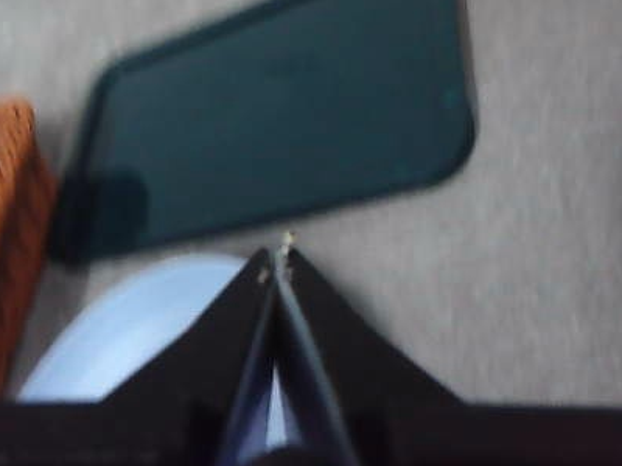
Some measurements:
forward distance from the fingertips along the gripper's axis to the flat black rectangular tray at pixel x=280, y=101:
254 millimetres.
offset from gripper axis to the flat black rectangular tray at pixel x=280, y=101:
2 millimetres to the right, 50 millimetres down.
